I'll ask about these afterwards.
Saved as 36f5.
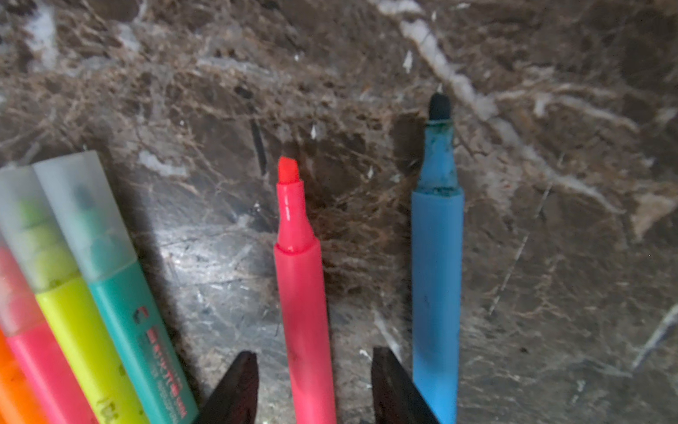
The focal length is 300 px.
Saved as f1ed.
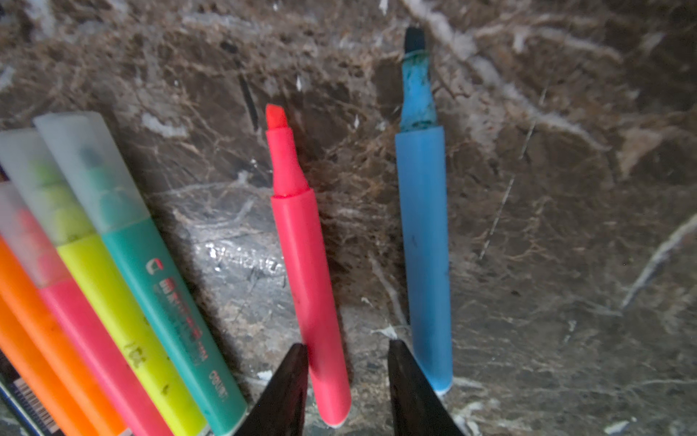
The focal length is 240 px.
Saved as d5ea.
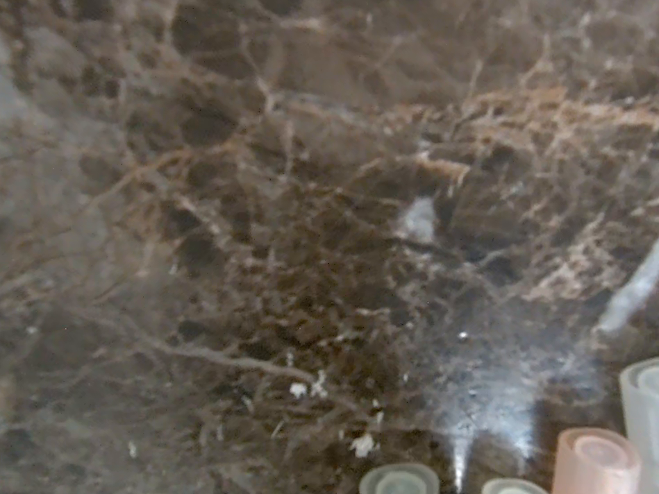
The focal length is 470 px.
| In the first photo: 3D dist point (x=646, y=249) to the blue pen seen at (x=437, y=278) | 7.9cm. |
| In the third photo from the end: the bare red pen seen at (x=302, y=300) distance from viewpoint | 9.1cm. |
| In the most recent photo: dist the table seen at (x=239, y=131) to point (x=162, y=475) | 6.4cm. |
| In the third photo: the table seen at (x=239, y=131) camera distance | 8.3cm. |
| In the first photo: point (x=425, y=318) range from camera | 10.1cm. |
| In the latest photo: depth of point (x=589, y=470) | 8.3cm. |
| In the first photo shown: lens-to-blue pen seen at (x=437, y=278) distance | 9.6cm. |
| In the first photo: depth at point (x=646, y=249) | 11.4cm. |
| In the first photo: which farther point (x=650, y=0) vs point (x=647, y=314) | Point (x=647, y=314). |
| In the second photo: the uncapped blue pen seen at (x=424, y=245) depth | 8.2cm. |
